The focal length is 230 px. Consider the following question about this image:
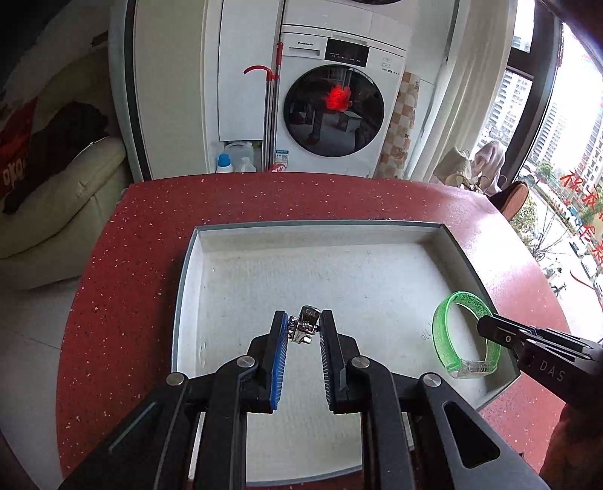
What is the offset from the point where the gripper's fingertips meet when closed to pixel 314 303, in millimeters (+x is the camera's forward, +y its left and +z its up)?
(72, -10, -6)

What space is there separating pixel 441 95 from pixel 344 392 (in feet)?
5.195

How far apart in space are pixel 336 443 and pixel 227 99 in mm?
1183

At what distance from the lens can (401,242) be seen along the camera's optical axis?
0.267m

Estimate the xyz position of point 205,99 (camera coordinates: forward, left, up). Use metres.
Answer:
(0.626, 0.345, 0.556)

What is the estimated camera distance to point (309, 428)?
13.4 centimetres

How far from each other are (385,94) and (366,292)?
1110 millimetres

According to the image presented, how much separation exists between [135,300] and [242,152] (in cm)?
106.3

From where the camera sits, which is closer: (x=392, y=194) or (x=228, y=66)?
(x=392, y=194)

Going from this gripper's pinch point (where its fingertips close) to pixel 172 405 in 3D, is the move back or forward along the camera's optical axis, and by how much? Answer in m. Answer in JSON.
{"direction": "back", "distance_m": 0.081}

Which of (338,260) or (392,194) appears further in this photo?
(392,194)

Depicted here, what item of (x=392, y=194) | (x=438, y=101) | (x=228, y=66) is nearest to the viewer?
(x=392, y=194)

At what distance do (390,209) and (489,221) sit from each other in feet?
0.833

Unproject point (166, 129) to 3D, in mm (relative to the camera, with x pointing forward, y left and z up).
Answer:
(639, 497, 465)

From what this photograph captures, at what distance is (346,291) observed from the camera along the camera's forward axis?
0.216 meters

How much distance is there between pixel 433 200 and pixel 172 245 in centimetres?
41.2

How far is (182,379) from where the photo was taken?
6.2cm

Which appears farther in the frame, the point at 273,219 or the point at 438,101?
the point at 438,101

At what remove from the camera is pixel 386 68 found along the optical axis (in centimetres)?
76.6

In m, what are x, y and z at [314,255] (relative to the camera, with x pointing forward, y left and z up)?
(0.240, -0.011, 0.002)

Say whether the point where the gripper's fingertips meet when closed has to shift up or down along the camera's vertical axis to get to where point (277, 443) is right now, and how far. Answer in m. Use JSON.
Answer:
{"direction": "down", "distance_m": 0.095}

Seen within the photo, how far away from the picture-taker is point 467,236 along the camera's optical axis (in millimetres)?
310

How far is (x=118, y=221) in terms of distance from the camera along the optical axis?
0.810ft

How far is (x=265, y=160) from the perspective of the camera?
39.54 inches

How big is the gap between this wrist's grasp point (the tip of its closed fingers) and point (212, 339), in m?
0.090

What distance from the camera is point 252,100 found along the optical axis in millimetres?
876

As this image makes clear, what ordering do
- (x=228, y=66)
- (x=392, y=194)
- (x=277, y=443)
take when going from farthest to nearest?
(x=228, y=66)
(x=392, y=194)
(x=277, y=443)
